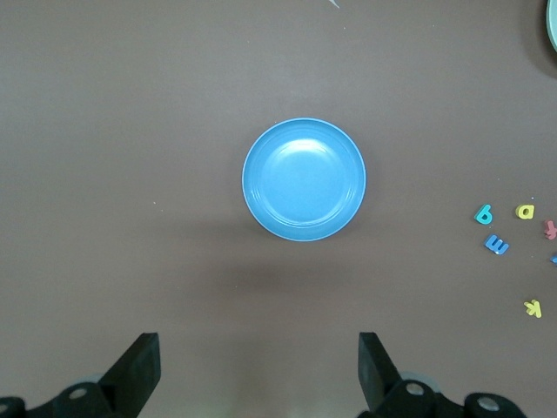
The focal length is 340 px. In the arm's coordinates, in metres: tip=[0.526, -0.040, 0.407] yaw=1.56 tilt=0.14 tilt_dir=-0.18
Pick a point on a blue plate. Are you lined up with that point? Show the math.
Blue plate: at (304, 179)
Spot straight below the gripper: (280, 196)
Gap right in the image ≈ 0.040 m
Gap up in the image ≈ 0.026 m
Image right, in the arm's axes = (cos(yaw), sin(yaw)) = (cos(1.56), sin(1.56)) = (0.011, 1.000)
Image up, in the arm's axes = (-sin(yaw), cos(yaw)) = (-1.000, 0.011)
Move = gap right × image right + gap up × image up = 0.040 × (0.011, 1.000) + 0.026 × (-1.000, 0.011) = (-0.026, 0.040) m
Target = tip + move = (0.526, -0.040) + (-0.026, 0.040) = (0.500, 0.000) m
Length of the move = √((-0.026)² + 0.040²) = 0.048 m
Lined up (within 0.02 m)? 0.048 ≥ 0.02, so no
